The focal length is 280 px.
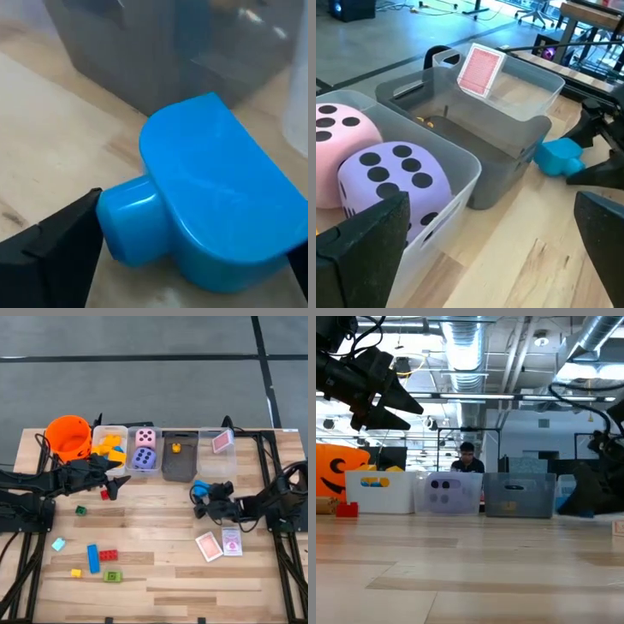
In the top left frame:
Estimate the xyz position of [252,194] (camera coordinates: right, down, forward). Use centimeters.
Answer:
(2.9, 1.2, 7.9)

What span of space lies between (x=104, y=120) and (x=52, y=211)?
60 mm

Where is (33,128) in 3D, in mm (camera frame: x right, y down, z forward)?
(-68, -14, 160)

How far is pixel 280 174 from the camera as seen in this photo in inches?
3.22

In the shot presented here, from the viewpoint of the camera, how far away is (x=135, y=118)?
16.0 centimetres

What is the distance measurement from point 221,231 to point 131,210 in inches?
1.02

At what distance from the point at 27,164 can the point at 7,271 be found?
10.1 cm

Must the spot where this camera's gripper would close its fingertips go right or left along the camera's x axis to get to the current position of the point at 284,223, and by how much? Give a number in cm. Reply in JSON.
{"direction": "right", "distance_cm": 2.0}

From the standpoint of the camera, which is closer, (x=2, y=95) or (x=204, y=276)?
(x=204, y=276)

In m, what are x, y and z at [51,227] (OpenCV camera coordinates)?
(-0.027, 0.019, 0.075)

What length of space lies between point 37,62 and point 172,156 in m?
0.162

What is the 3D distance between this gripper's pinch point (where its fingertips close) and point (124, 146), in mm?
54

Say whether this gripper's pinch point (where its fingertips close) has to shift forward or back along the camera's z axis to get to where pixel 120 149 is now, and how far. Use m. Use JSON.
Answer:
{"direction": "forward", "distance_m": 0.037}

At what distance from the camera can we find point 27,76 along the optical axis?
0.195 metres

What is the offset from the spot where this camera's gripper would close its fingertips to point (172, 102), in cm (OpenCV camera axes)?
(-0.6, -4.4, 2.8)

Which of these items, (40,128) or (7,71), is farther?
(7,71)

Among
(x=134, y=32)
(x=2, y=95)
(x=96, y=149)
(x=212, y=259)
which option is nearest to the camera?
(x=212, y=259)

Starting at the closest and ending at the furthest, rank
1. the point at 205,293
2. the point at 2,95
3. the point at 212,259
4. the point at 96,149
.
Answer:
the point at 212,259 < the point at 205,293 < the point at 96,149 < the point at 2,95

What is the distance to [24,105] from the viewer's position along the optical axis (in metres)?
0.174

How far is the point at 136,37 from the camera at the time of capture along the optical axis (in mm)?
121

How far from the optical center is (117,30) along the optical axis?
12.7cm

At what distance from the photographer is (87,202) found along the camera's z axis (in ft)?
0.306

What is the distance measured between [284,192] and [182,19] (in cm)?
7.0

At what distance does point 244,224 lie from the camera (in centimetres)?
7.4

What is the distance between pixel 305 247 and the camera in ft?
0.271

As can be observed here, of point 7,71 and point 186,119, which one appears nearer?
point 186,119
